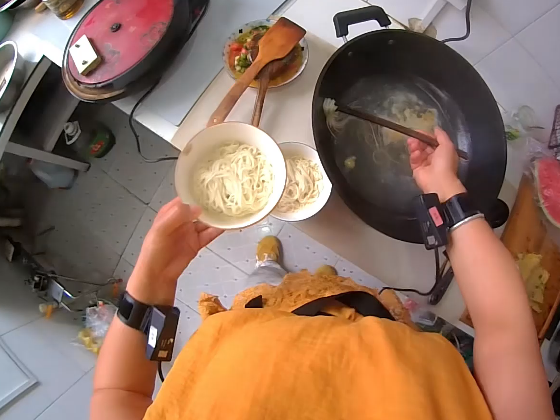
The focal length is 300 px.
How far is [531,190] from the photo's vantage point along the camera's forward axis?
1.875ft

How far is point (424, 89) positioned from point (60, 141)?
1297mm

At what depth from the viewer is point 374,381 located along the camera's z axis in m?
0.199

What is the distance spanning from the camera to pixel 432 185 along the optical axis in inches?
14.79

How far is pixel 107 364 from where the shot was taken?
285 millimetres

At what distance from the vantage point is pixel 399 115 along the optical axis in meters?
0.488

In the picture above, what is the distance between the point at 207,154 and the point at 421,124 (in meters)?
0.390

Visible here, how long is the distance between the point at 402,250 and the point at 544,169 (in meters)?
0.469

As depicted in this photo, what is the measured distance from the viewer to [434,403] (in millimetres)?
168

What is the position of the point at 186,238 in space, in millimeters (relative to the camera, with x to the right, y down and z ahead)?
(-121, 37, 369)

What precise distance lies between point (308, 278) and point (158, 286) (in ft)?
0.784

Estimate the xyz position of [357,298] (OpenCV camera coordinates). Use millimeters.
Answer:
(104, 120, 376)

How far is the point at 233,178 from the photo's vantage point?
35.8cm

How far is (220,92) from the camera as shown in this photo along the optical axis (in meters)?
0.587

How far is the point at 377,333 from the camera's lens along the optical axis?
24.1cm

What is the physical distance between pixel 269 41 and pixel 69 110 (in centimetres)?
93.4

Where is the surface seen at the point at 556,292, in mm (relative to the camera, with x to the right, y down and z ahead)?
(853, 262, 583)
